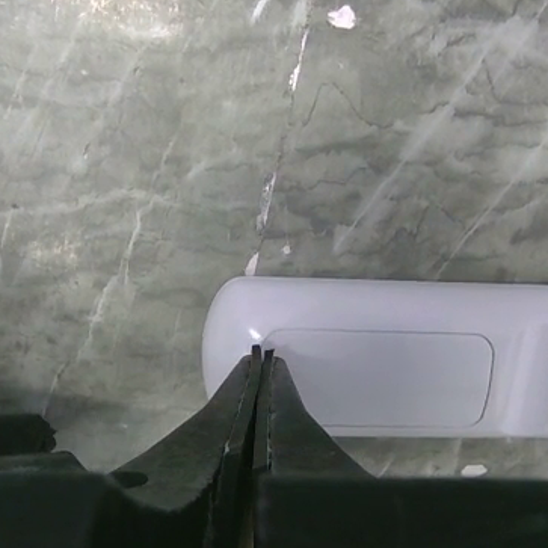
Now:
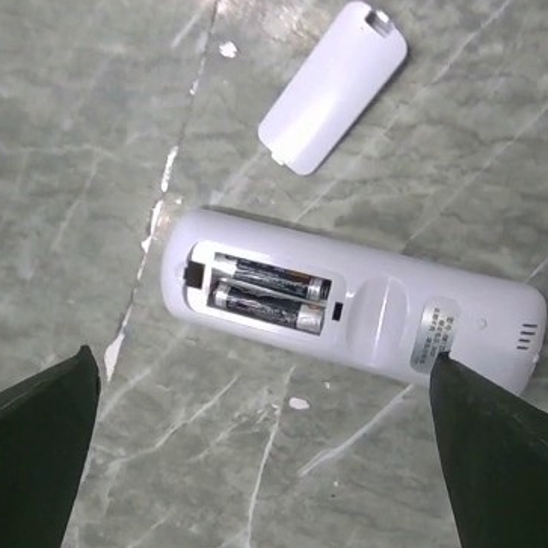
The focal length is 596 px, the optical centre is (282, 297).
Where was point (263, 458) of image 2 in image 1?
hidden
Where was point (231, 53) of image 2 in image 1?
[348, 22]
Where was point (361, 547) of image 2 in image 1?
out of view
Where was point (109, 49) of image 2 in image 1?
[140, 32]
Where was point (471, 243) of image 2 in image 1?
out of view
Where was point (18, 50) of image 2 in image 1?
out of view
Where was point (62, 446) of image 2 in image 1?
on the gripper
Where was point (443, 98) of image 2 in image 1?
out of view
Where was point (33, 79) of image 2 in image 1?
[2, 96]
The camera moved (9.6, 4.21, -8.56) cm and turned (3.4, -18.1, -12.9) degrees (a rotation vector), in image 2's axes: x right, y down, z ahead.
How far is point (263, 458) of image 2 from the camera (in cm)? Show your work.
Same point in image 1: hidden, so can't triangulate
Depth by eye ~ 25.8 cm
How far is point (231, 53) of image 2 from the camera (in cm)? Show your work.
Same point in image 1: (348, 22)
Lens distortion: small
Corrected for the turn = (348, 22) rotated by (-3.4, 18.1, 12.9) degrees = (610, 82)
Disparity in x = 610 - 231 = 379 px
Pixels from centre = 610 - 282 = 328 px
Depth = (focal length * move right - pixels from centre * move ahead) / disparity = (596 * 9.6 - 328 * (-8.56)) / 379 = (5721.6 - (-2807.68)) / 379 = 8529.28 / 379 = 22.5 cm
